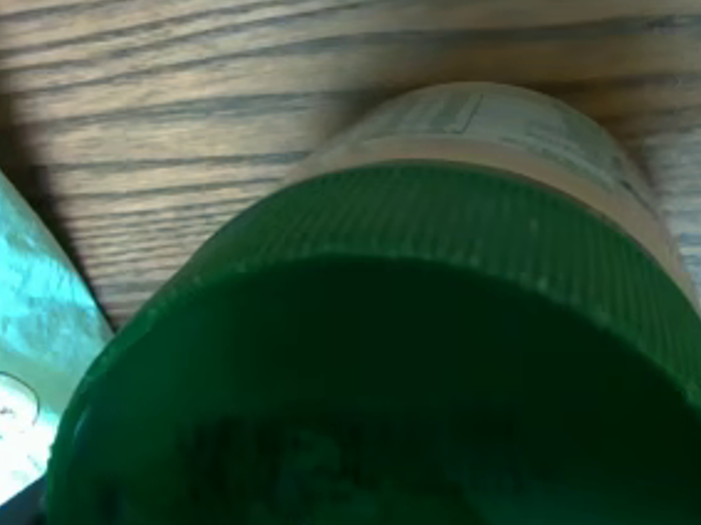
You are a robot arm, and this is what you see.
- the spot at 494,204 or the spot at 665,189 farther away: The spot at 665,189.
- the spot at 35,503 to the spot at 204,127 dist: 0.088 m.
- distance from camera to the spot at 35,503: 0.079 m.
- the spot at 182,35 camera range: 0.148 m.
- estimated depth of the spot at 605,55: 0.130 m.
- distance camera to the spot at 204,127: 0.153 m.
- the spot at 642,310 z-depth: 0.067 m.
